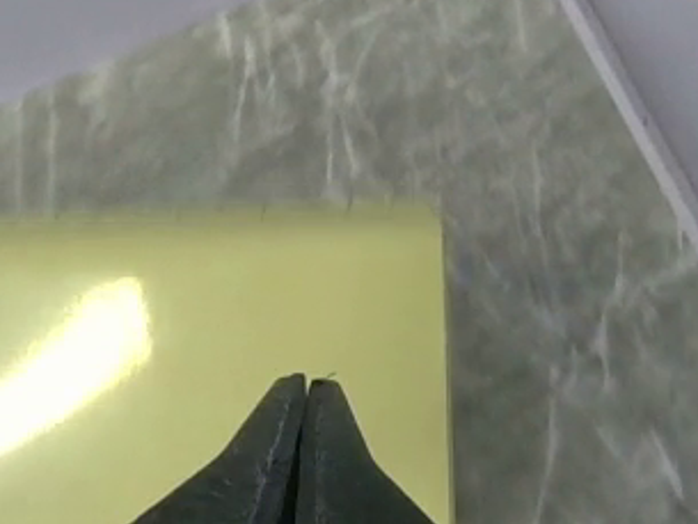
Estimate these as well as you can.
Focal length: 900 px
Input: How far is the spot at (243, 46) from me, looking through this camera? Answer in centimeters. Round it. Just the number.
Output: 47
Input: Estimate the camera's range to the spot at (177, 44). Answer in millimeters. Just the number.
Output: 476
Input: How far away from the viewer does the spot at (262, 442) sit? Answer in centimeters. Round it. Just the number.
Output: 11
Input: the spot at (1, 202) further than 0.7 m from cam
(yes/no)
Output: no
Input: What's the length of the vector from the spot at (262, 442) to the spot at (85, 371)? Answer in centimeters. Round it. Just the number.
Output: 13
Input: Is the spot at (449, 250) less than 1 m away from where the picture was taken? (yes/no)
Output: yes
